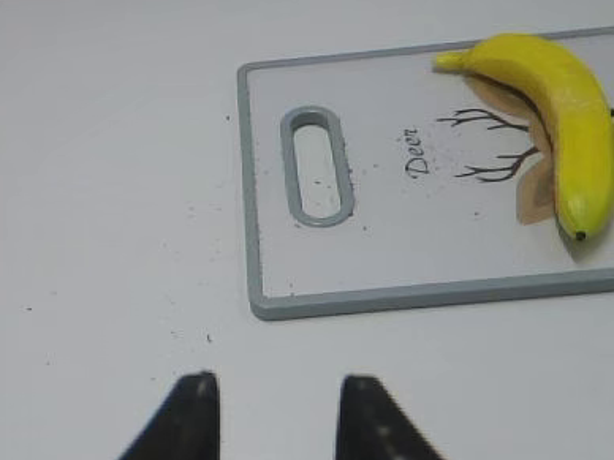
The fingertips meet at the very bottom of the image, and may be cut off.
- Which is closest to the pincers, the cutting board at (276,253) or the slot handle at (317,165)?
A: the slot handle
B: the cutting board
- B
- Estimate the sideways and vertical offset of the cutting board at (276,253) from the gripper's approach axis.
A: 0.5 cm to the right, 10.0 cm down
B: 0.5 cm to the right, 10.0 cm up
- A
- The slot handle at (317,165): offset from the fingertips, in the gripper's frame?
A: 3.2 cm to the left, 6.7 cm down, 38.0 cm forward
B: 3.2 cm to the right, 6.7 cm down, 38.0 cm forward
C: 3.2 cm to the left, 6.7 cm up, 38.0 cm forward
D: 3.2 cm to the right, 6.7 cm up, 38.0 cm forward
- B
